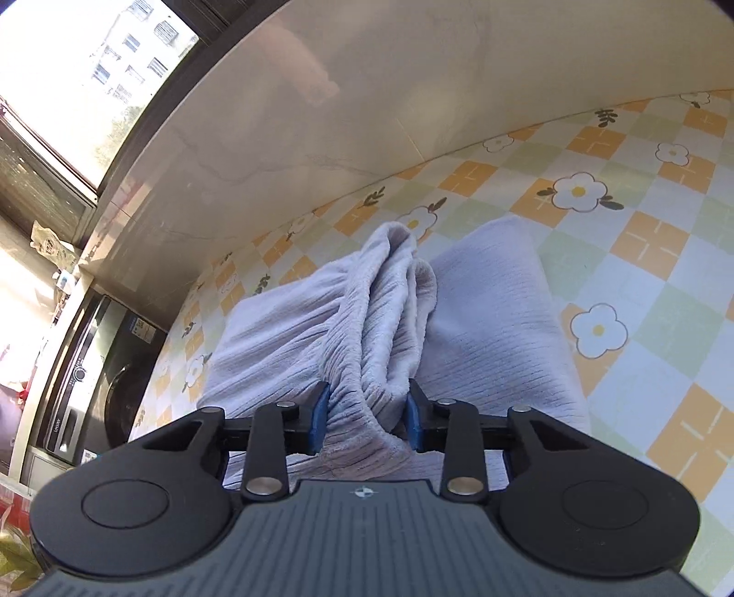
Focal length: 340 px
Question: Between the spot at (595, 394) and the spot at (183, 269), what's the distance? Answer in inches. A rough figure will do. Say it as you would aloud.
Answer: Thirty-three inches.

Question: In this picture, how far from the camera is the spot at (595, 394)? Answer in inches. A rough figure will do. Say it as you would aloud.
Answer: Seven inches.

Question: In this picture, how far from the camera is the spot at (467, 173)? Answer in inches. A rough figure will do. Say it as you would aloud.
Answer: Fourteen inches.

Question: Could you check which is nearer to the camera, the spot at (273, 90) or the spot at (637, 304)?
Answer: The spot at (637, 304).

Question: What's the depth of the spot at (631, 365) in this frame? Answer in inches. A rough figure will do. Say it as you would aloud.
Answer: Six inches.

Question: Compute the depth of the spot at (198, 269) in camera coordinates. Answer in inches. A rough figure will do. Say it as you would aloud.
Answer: Thirty inches.

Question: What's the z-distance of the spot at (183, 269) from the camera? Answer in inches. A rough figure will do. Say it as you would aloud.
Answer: Thirty inches.

